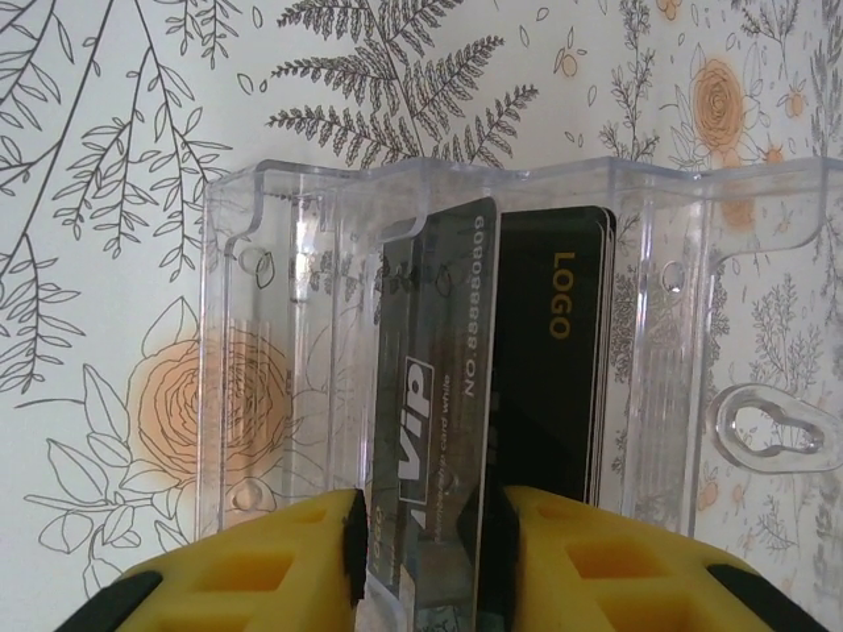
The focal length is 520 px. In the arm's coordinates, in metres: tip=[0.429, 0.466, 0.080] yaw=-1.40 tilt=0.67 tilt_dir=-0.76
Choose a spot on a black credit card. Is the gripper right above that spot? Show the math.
Black credit card: pixel (565, 354)
Going straight down, the gripper lands at: (431, 511)
Gap right in the picture ≈ 0.023 m
Gap up in the picture ≈ 0.027 m
Picture right, in the arm's axes = (cos(yaw), sin(yaw)) = (cos(-1.40), sin(-1.40)) = (0.170, -0.985)
Picture up, in the arm's axes = (-sin(yaw), cos(yaw)) = (0.985, 0.170)
Move = gap right × picture right + gap up × picture up = 0.023 × (0.170, -0.985) + 0.027 × (0.985, 0.170) = (0.031, -0.018) m
Target = tip + move = (0.429, 0.466) + (0.031, -0.018) = (0.460, 0.448) m
Distance to move = √(0.031² + (-0.018)²) = 0.036 m
Lined up (within 0.02 m)? 0.036 ≥ 0.02, so no
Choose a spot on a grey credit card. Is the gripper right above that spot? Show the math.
Grey credit card: pixel (435, 382)
Going straight down, the gripper lands at: (431, 511)
Gap right in the picture ≈ -0.002 m
Gap up in the picture ≈ 0.025 m
Picture right, in the arm's axes = (cos(yaw), sin(yaw)) = (cos(-1.40), sin(-1.40)) = (0.170, -0.985)
Picture up, in the arm's axes = (-sin(yaw), cos(yaw)) = (0.985, 0.170)
Move = gap right × picture right + gap up × picture up = -0.002 × (0.170, -0.985) + 0.025 × (0.985, 0.170) = (0.024, 0.006) m
Target = tip + move = (0.429, 0.466) + (0.024, 0.006) = (0.453, 0.472) m
Distance to move = √(0.024² + 0.006²) = 0.025 m
Lined up (within 0.02 m)? 0.025 ≥ 0.02, so no
